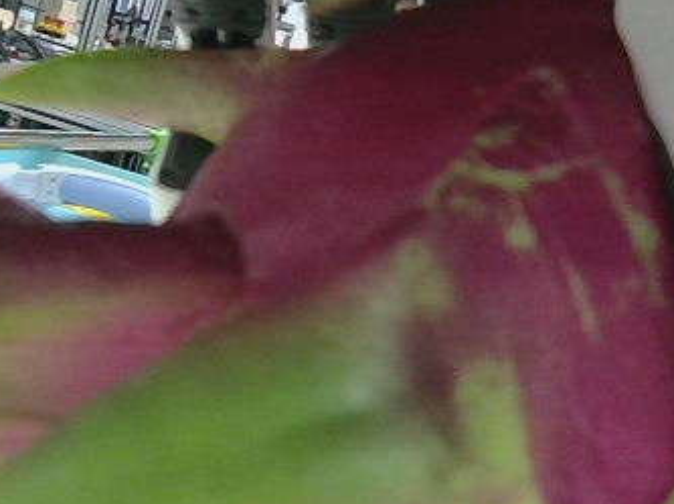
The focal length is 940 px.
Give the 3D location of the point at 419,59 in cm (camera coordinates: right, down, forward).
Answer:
(0.8, -1.9, 9.0)

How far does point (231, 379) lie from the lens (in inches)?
3.31

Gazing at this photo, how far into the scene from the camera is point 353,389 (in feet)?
0.270

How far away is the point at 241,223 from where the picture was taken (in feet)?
0.305

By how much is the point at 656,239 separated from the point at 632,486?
0.070 ft

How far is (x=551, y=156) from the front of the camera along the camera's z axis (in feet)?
0.271

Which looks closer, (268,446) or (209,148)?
(268,446)

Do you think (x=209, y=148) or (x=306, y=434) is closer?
(x=306, y=434)

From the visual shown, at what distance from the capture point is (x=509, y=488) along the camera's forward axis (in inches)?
3.23

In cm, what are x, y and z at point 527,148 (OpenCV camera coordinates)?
(1.7, -0.9, 8.3)

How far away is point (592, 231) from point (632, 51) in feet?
0.052

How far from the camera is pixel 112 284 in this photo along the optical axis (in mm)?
89

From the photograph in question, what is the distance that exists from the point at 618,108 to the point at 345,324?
3.1cm

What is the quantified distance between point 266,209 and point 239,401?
0.020 metres

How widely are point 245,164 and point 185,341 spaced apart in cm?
1.9

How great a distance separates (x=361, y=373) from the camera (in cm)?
8.3

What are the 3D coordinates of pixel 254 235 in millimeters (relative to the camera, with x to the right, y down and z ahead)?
(-8, -2, 92)

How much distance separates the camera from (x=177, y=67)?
0.425ft

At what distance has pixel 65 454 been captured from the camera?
0.281ft

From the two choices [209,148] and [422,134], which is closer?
[422,134]
